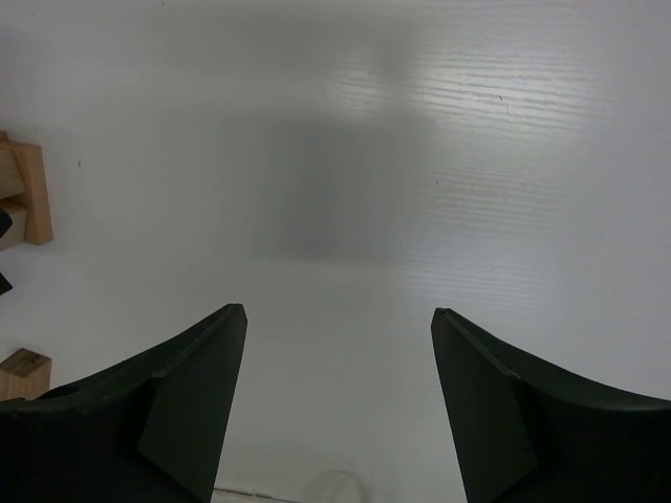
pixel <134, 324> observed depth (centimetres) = 34.9
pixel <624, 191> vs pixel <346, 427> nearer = pixel <624, 191>
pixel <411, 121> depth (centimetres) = 26.1
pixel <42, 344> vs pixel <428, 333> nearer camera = pixel <428, 333>
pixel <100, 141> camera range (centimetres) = 28.8
